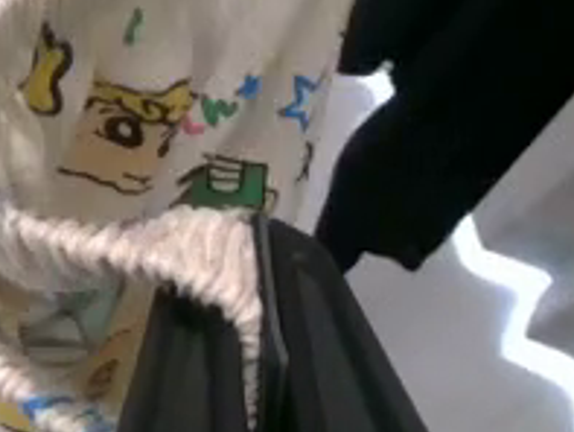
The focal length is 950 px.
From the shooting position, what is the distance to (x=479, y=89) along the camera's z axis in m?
0.765

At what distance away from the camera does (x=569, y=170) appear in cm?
142.9

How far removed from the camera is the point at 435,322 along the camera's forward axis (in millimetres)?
1417

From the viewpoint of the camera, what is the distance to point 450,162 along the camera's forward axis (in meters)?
0.829

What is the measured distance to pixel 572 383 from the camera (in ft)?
4.789

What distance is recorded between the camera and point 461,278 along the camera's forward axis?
1.481m

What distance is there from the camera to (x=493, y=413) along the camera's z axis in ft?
4.523
